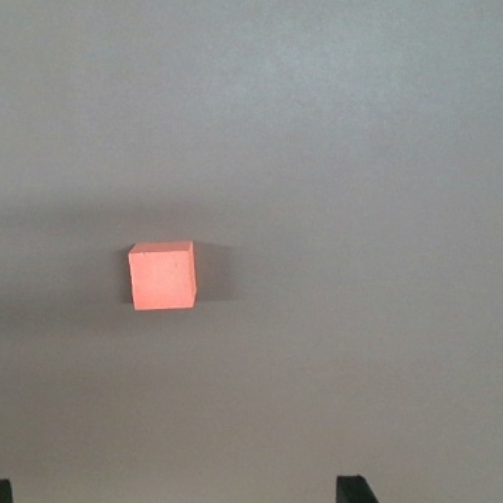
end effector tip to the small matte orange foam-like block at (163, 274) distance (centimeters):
39.7
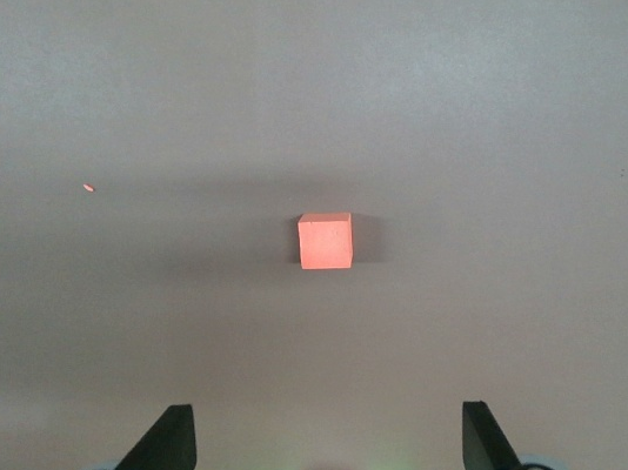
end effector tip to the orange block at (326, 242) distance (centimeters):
39.6
